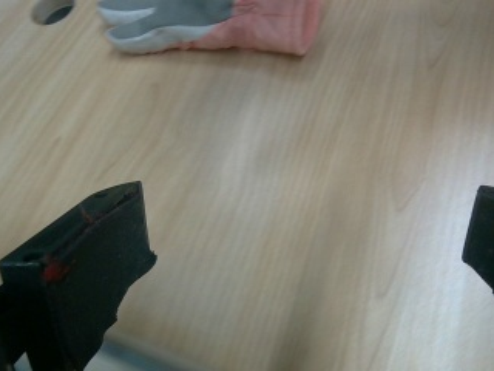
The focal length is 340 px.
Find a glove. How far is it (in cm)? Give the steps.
Position in the image: (159, 25)
Edge pixels: (111, 27), (317, 27)
Size in the image = 317 - 111 = 206 px
True size ≈ 18.5 cm
Distance from the camera = focal length × true size / size in the image = 340 × 18.5 / 206 = 30.5 cm
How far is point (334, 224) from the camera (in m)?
0.228
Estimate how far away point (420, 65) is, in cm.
27.1
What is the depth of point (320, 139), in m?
0.255
